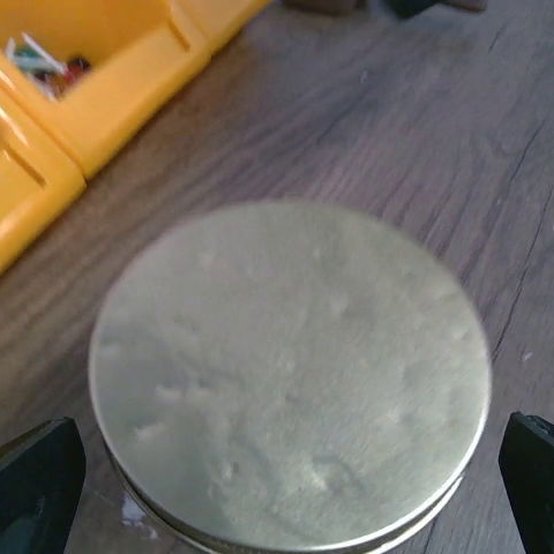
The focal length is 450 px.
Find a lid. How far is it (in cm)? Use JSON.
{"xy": [291, 364], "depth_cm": 9.0}
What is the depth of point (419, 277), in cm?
10.5
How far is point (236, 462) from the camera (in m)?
0.078
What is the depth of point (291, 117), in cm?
26.9
